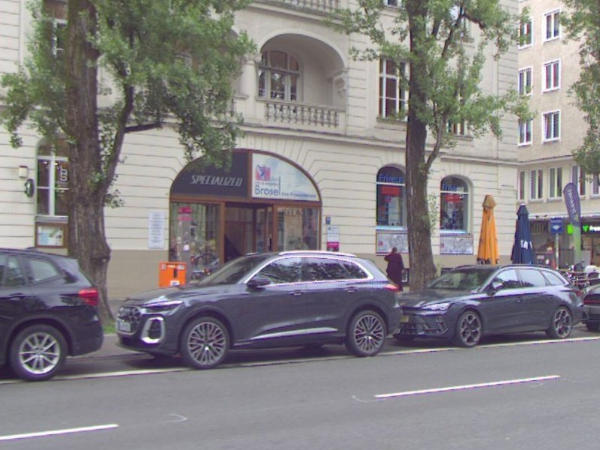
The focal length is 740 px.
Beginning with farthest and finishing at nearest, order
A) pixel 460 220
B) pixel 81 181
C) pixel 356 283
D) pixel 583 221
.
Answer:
pixel 583 221 > pixel 460 220 > pixel 81 181 > pixel 356 283

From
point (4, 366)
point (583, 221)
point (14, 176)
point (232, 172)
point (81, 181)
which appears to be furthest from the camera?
point (583, 221)

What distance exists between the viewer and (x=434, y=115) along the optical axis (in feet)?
65.2

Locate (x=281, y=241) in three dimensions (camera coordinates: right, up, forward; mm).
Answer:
(-702, -553, 26557)

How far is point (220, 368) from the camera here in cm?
990

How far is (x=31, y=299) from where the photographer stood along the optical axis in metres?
9.37

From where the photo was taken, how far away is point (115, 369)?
9674 mm

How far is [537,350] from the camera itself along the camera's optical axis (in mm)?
11688

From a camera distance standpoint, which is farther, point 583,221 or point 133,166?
point 583,221

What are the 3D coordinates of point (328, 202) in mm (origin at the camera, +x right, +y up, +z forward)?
(968, 770, 26107)

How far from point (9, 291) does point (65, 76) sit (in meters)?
7.28

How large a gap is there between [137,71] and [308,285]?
517 cm

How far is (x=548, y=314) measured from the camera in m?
14.8

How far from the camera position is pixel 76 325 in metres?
9.50

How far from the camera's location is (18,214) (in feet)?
67.0

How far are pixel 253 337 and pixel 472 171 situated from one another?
22850mm

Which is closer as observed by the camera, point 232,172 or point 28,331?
point 28,331

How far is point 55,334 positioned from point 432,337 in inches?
278

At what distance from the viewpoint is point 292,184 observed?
25370mm

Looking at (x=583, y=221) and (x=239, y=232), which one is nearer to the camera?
(x=239, y=232)

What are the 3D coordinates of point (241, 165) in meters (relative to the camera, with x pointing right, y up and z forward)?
(-1.97, 1.89, 24.35)

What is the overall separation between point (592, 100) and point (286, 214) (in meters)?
10.9

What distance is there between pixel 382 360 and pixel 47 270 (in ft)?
15.6
